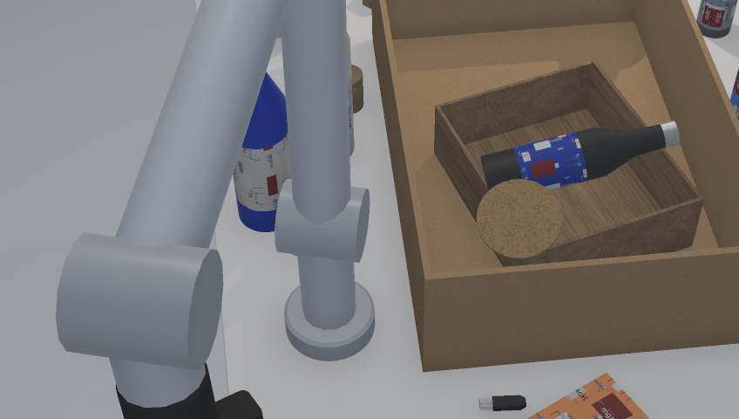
Query: Tell me if the bottle at x=576, y=155 is nearer to the camera than 2.9 ft. (yes/no)
Result: no
Query: Taking 10 ft as the threshold, is the coaster at x=519, y=218 beyond it from the camera? (yes/no)
Result: no
Query: Camera-to-pixel x=732, y=212 range? Tell me briefly.
Result: Looks like 5.0 ft.
Query: Would you say the plug at x=503, y=403 sits under 7 ft away from the camera? (yes/no)
Result: yes
